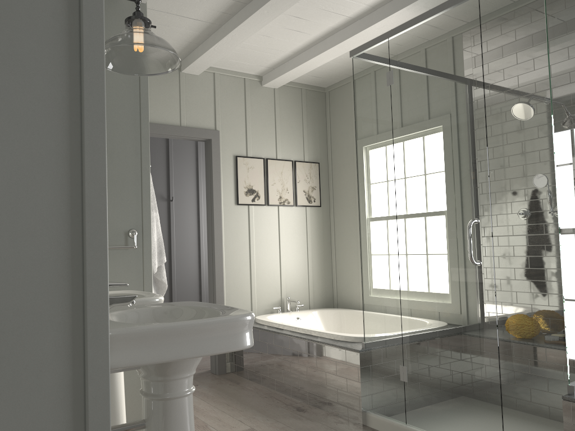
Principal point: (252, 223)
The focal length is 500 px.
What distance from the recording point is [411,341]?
277 cm

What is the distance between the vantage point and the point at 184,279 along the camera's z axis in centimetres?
570

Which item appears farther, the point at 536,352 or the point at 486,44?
the point at 486,44

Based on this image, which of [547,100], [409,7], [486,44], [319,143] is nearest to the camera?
[547,100]

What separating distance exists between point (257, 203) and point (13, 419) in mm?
3734

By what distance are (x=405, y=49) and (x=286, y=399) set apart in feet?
8.18

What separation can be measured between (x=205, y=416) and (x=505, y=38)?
280cm

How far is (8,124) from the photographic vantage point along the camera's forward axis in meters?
1.10

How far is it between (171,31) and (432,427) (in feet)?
10.5

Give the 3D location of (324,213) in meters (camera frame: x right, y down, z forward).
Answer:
(0.74, -0.10, 5.15)

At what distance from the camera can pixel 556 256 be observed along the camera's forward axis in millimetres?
2114

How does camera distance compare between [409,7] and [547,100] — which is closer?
[547,100]

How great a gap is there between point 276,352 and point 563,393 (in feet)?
6.87

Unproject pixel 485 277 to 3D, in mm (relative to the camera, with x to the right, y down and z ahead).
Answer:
(1123, 261, 2390)

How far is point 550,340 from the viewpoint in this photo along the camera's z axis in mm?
2135

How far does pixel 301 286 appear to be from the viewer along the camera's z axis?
4.94m

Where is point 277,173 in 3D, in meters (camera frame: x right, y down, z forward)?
(0.24, -0.48, 4.85)

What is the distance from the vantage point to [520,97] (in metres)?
2.25

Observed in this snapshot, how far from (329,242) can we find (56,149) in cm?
422

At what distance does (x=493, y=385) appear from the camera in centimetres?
236

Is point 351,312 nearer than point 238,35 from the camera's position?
No

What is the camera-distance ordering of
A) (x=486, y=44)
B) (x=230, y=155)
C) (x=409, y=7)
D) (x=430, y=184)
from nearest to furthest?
(x=486, y=44) → (x=430, y=184) → (x=409, y=7) → (x=230, y=155)

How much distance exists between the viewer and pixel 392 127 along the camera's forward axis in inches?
114
